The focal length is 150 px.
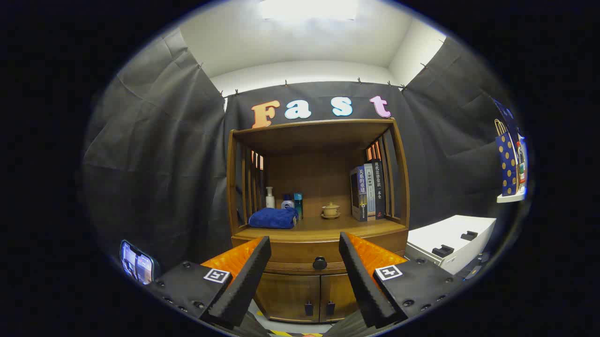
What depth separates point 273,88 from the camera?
1256 millimetres

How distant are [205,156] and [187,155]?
197 millimetres

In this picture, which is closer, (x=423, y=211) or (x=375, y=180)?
(x=375, y=180)

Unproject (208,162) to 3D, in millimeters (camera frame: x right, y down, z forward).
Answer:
(-787, -75, 1064)

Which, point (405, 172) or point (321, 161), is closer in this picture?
point (405, 172)

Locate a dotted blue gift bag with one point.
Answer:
(507, 161)

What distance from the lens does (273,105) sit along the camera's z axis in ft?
4.013

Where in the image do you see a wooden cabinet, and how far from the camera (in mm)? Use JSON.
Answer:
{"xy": [318, 187], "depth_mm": 918}

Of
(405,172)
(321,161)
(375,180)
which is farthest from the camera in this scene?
(321,161)

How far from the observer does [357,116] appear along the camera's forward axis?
1.155 m

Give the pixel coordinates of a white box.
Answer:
(445, 236)

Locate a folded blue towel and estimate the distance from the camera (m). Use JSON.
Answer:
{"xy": [273, 218], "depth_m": 0.680}

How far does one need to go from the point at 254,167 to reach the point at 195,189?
1.770 ft

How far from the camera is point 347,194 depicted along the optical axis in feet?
2.948

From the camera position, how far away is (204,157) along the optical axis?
1.010m

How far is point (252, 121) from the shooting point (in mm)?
1222

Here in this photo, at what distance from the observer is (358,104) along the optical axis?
1.173 meters

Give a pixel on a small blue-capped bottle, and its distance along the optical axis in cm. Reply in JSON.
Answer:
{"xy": [287, 202], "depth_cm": 83.0}

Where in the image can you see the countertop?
(328, 228)

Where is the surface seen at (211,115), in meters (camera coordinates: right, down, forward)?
(-0.839, -0.561, 1.083)

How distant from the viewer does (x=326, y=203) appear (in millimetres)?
900

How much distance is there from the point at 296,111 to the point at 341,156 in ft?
2.010

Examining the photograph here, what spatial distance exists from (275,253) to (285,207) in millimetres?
379
